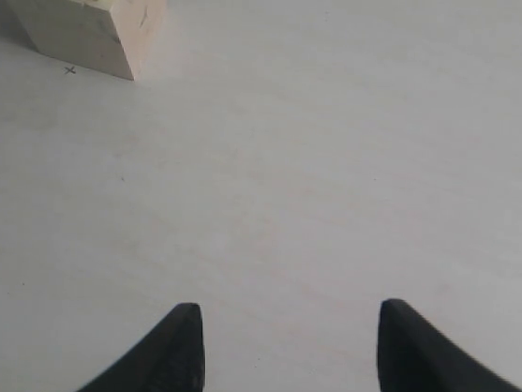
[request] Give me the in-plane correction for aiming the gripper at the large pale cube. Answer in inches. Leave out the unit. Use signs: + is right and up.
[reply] -5.1, +2.8
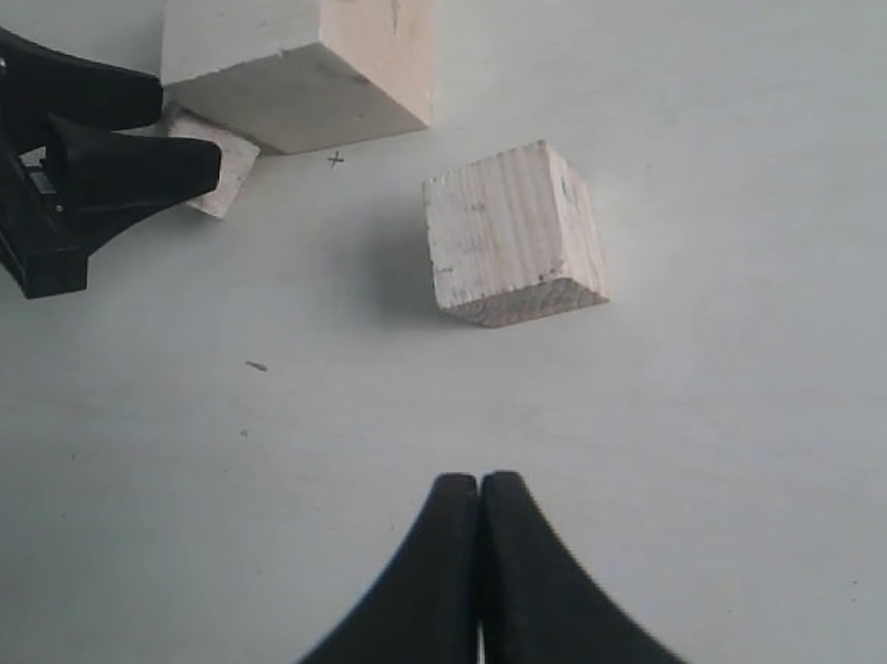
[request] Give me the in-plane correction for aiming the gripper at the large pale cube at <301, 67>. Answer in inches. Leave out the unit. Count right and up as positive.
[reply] -2.5, +2.5
